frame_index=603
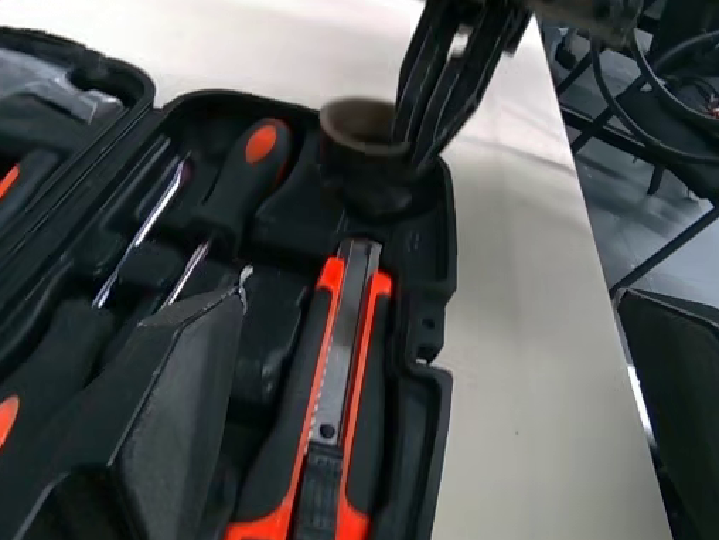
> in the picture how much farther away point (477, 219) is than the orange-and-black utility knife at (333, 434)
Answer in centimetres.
11.0 cm.
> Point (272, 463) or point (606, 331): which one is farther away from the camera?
Point (606, 331).
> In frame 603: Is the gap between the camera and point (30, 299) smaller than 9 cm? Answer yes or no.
No.
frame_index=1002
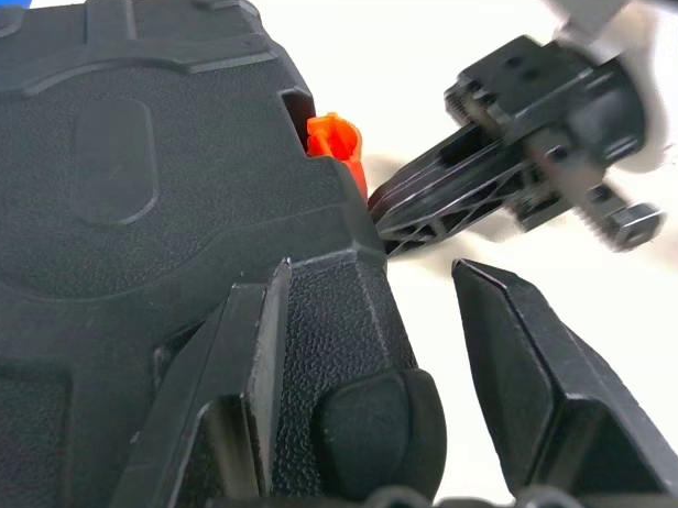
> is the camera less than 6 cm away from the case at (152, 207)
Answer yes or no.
No.
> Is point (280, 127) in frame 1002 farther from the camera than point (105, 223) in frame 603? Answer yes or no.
No.
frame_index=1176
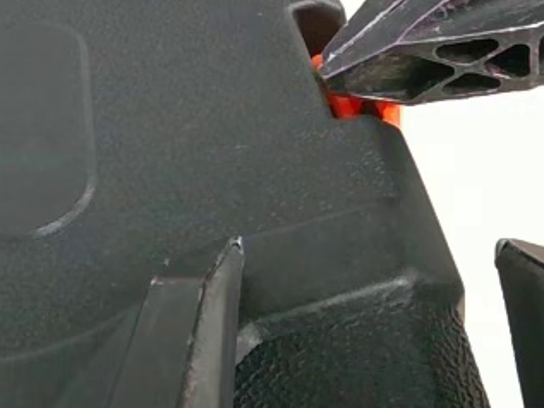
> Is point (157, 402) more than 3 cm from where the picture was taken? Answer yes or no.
Yes.
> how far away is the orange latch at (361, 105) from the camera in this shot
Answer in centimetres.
13.9 cm.
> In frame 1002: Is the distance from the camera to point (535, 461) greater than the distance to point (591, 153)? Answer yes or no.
No.
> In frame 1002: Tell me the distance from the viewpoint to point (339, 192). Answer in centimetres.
12.8 cm.
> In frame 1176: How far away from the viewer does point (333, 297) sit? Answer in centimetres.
10.5 cm.
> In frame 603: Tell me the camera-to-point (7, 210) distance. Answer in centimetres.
19.6 cm.
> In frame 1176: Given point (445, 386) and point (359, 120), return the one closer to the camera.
Point (445, 386).
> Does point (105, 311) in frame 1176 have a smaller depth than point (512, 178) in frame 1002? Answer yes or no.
Yes.
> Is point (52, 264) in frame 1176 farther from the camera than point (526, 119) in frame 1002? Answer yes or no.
No.
